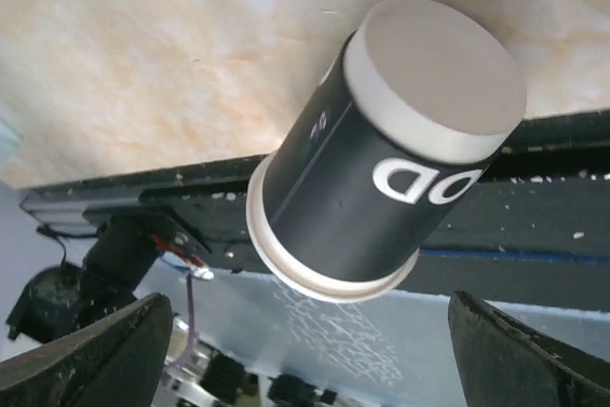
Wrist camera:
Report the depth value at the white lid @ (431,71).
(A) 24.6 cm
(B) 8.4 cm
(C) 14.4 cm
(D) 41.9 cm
(C)

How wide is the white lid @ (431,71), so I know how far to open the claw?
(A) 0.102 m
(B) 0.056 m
(B)

